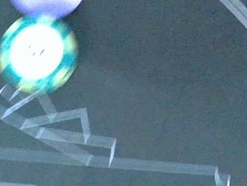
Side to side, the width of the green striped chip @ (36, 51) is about 4.2 cm.
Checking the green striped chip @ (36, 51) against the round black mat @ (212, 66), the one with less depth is the green striped chip.
